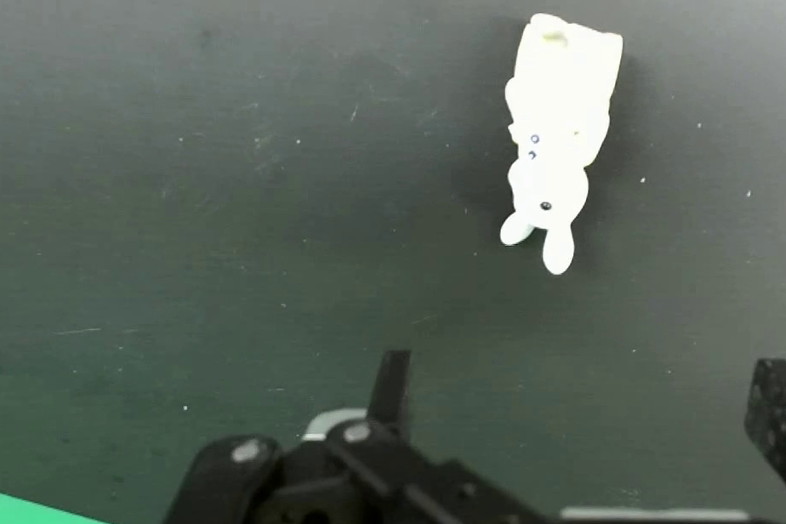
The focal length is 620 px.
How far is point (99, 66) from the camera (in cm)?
27.1
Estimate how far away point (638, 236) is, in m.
0.29
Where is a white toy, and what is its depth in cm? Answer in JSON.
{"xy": [561, 88], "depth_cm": 23.3}
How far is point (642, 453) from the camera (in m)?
0.35
